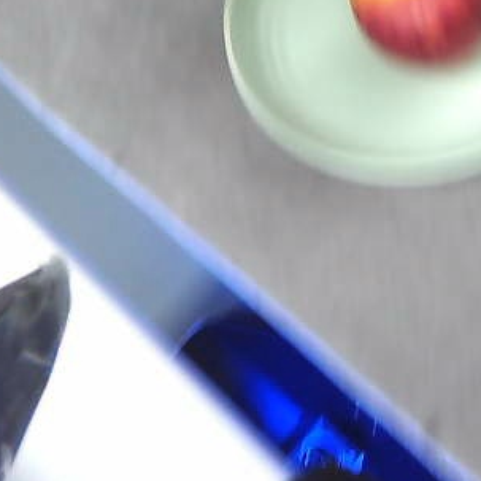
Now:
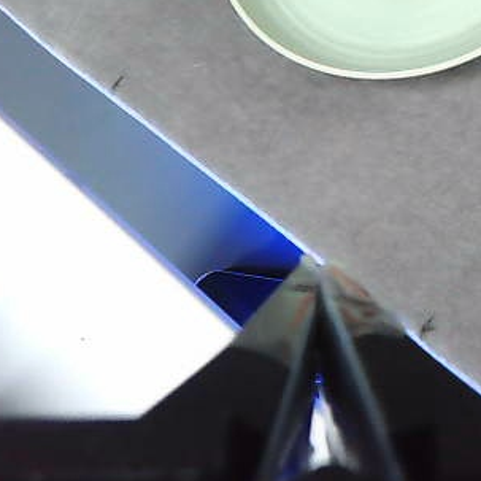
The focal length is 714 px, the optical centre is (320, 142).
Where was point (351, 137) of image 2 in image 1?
[358, 229]
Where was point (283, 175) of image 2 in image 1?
[286, 266]
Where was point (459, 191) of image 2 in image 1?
[468, 293]
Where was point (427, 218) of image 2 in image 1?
[435, 320]
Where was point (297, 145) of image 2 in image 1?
[302, 235]
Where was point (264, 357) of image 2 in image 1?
on the gripper
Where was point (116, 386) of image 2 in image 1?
out of view
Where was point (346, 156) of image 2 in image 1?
[352, 249]
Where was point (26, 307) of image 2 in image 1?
hidden
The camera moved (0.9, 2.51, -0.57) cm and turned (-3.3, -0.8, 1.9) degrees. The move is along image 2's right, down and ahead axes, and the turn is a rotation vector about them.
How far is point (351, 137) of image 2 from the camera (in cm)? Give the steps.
Match in image 1: (358, 229)
Lens distortion: small
Corrected for the turn = (358, 229) rotated by (3.3, 0.8, -1.9) degrees = (370, 186)
Shift in y = 186 - 137 = 49 px
Pixels from centre = 186 - 142 = 44 px
Depth = (focal length * move down - pixels from centre * move ahead) / shift = (714 * 2.51 - 44 * (-0.57)) / 49 = (1792.14 - (-25.08)) / 49 = 1817.22 / 49 = 37.1 cm
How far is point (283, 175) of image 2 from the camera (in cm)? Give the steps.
Match in image 1: (286, 266)
Lens distortion: small
Corrected for the turn = (286, 266) rotated by (3.3, 0.8, -1.9) degrees = (300, 225)
Shift in y = 225 - 175 = 50 px
Pixels from centre = 225 - 142 = 83 px
Depth = (focal length * move down - pixels from centre * move ahead) / shift = (714 * 2.51 - 83 * (-0.57)) / 50 = (1792.14 - (-47.31)) / 50 = 1839.45 / 50 = 36.8 cm
